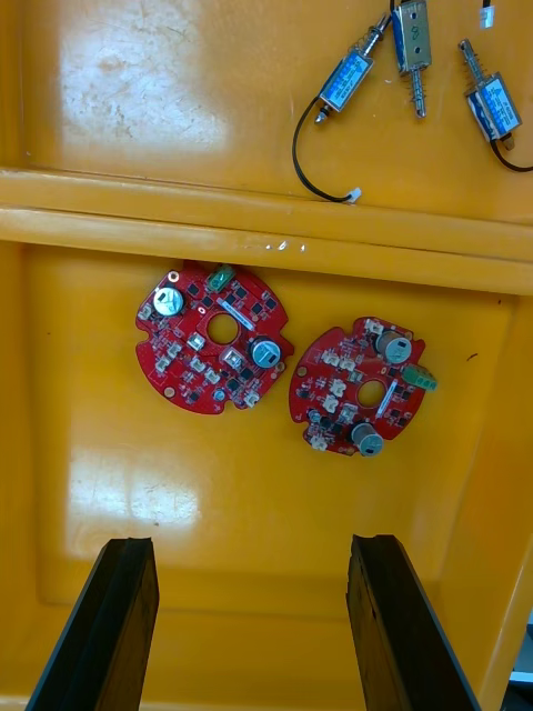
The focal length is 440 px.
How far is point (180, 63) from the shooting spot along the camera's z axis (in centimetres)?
23.1

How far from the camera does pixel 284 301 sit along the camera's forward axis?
0.875ft

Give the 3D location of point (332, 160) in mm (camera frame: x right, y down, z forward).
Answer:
(43, -104, 245)

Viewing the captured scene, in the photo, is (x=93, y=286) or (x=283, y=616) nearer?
(x=93, y=286)

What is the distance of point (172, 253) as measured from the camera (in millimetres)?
195

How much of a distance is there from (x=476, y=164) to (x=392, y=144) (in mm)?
51

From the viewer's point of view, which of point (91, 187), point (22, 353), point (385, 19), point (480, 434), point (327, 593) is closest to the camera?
point (91, 187)

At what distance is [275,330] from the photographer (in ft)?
0.879

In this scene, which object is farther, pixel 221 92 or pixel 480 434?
pixel 480 434

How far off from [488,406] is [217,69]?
26.3 cm

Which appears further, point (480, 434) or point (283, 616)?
point (283, 616)

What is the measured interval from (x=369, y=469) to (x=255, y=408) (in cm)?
9.1

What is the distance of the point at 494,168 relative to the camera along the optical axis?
0.814 ft

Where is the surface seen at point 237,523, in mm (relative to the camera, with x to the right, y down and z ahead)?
(-13, 127, 310)

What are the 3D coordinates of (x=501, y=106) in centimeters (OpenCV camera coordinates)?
(12.8, -12.5, 22.5)

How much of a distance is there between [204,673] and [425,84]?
0.389 m

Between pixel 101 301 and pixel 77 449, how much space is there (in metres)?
0.104

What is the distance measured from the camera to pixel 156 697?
0.905ft

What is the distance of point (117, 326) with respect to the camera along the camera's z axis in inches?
10.55

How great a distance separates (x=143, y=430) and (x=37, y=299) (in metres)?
0.105

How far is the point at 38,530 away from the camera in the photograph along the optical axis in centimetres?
30.9

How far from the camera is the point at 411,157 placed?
0.246m

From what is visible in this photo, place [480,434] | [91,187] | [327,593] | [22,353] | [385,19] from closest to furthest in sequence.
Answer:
[91,187]
[385,19]
[22,353]
[480,434]
[327,593]
